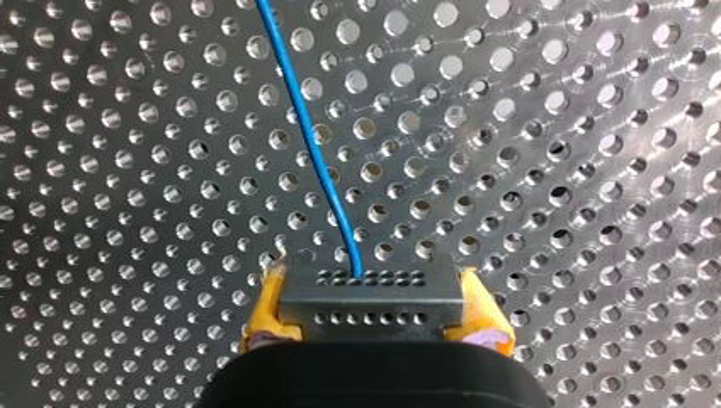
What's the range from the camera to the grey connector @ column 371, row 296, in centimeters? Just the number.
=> 11.0
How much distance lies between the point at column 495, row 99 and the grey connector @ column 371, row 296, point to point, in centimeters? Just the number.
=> 13.2
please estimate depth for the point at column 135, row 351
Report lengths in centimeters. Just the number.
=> 29.6
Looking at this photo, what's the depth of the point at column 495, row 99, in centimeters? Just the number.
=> 21.2
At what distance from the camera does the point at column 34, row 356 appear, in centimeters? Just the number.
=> 31.1
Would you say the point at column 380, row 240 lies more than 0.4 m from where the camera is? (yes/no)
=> No.
